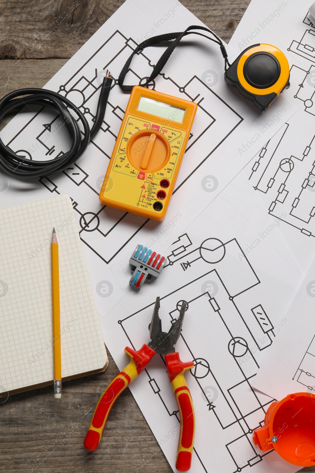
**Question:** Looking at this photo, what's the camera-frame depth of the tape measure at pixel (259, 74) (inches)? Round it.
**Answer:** 18 inches

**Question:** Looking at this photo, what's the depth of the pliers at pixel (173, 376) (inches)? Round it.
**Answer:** 18 inches

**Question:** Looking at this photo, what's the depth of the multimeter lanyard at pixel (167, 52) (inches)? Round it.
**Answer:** 19 inches

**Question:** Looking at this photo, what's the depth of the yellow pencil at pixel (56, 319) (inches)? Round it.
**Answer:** 18 inches

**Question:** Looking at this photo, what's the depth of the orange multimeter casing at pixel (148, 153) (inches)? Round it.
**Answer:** 18 inches

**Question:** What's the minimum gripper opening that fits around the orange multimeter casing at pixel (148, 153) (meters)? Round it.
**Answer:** 0.07 meters

